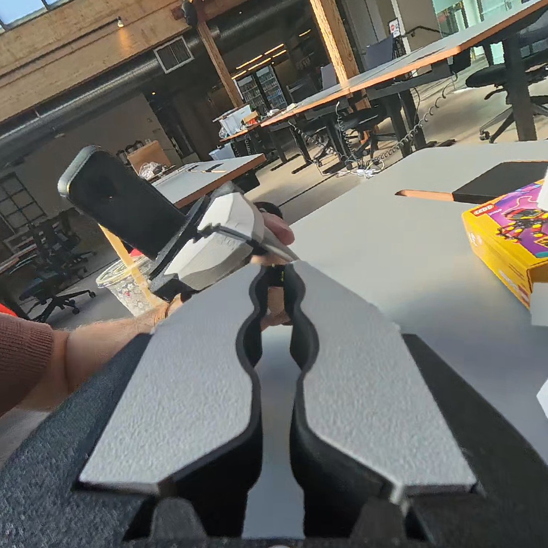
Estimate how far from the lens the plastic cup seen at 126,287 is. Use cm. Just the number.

51.7

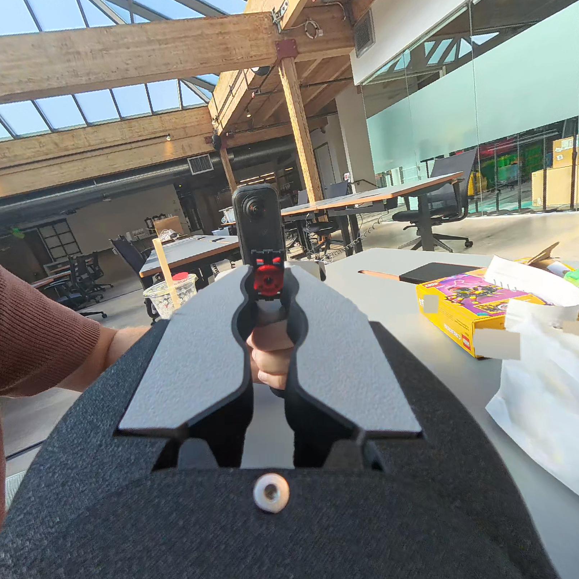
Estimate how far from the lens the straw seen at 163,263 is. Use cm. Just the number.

49.6

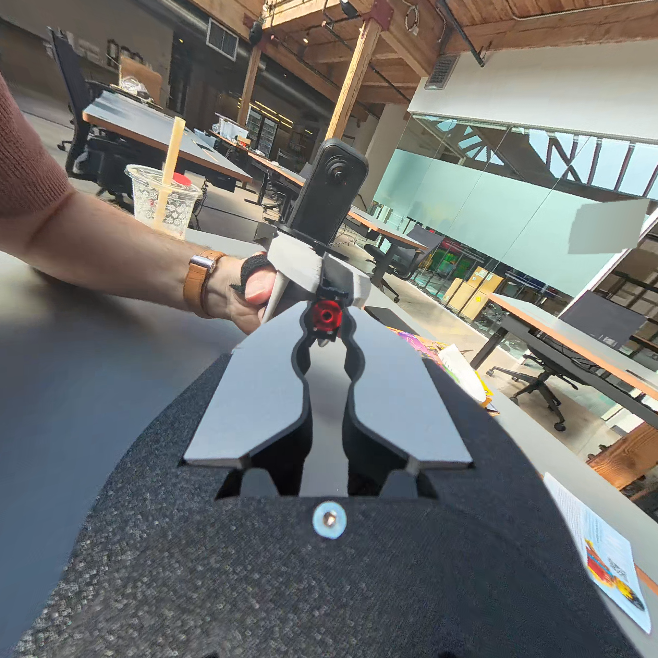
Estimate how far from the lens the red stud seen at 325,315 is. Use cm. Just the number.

13.5

